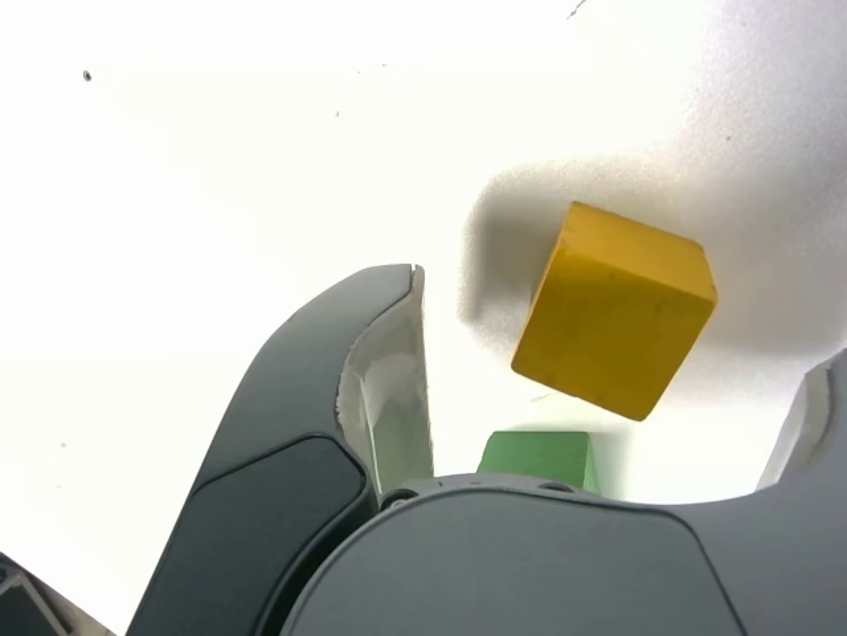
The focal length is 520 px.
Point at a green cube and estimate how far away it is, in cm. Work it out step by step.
Pixel: (535, 456)
Edge pixels: (486, 444), (592, 462)
Size in the image = √((592 − 486)² + (462 − 444)²) = 108 px
True size ≈ 4.2 cm
Depth = focal length × true size ÷ size in the image = 520 × 4.2 ÷ 108 = 20.2 cm
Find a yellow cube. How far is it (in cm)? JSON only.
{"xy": [614, 309], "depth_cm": 13.1}
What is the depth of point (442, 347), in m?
0.201
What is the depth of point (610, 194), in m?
0.154
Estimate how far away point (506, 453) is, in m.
0.202
